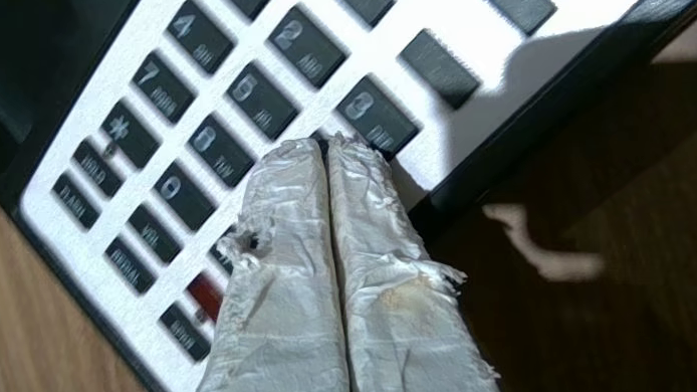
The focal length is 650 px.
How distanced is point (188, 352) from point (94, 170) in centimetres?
4.9

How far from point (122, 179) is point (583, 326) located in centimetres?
11.3

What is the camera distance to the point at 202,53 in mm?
131

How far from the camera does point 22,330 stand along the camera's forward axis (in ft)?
0.668

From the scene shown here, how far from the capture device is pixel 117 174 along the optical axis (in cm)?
14.6

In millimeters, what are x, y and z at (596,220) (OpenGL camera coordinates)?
(55, -6, -154)

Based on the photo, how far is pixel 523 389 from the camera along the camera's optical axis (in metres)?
0.164

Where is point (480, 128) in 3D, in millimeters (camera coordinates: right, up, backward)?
(22, 12, -117)

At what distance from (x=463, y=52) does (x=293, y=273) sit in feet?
0.169

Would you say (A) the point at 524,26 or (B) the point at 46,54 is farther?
(B) the point at 46,54

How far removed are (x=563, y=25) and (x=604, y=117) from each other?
0.046 m

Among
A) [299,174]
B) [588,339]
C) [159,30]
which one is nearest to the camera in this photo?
[299,174]

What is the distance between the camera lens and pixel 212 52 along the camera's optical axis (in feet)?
0.427

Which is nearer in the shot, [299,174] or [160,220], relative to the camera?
[299,174]

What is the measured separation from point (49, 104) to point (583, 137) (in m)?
0.124

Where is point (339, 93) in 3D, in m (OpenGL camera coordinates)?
(-0.002, 0.019, -0.124)

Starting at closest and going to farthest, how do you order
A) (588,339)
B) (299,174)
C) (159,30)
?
(299,174)
(159,30)
(588,339)

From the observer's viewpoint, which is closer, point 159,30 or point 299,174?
point 299,174

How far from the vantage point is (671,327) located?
0.505 feet

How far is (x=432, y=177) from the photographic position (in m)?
0.122

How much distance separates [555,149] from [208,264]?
0.083 m

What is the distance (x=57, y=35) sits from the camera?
0.147 metres

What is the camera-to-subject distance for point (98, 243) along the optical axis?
152mm
